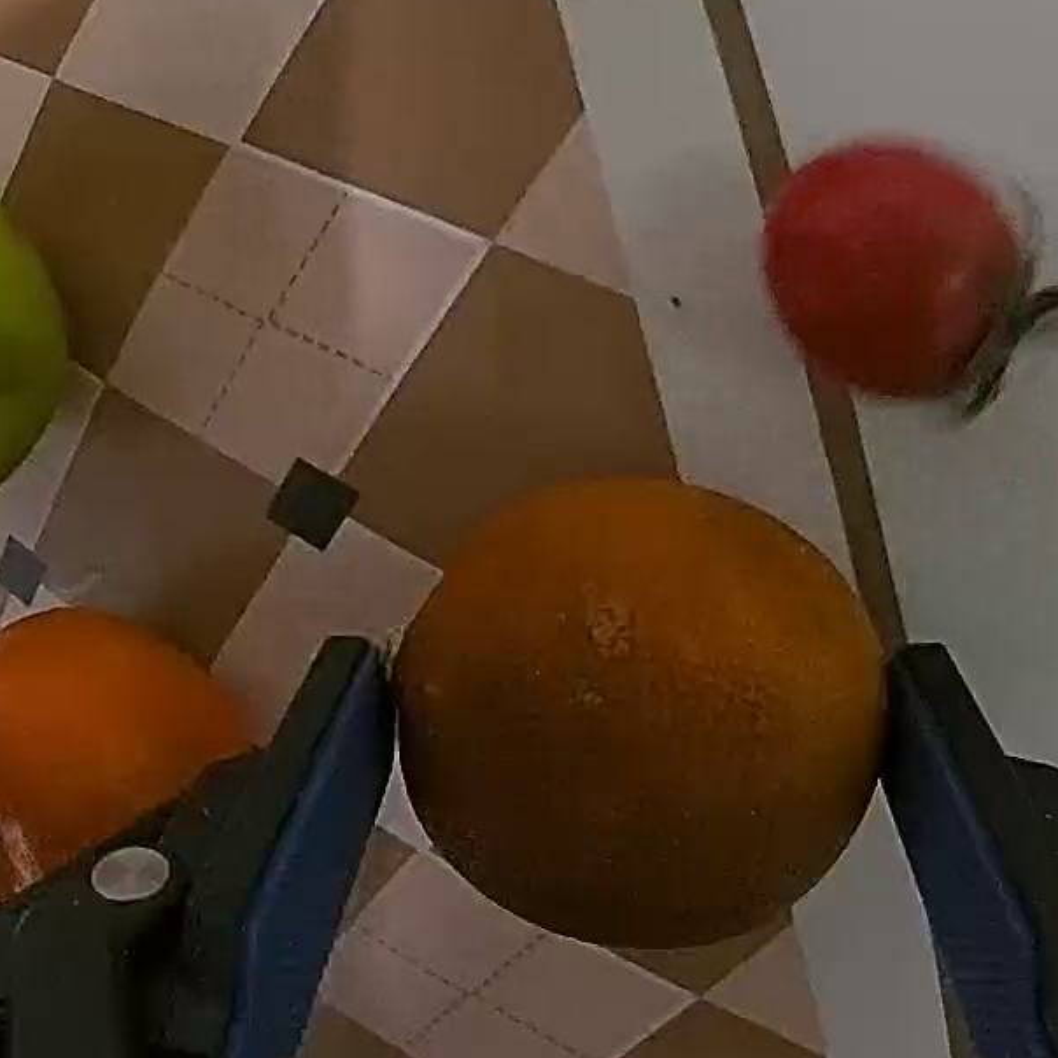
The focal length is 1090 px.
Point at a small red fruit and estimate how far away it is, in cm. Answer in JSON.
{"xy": [897, 267], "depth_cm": 11.8}
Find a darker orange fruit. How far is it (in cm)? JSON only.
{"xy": [79, 717], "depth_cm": 14.2}
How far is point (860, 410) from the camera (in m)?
0.137
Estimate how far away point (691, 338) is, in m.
0.144
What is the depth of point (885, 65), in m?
0.131
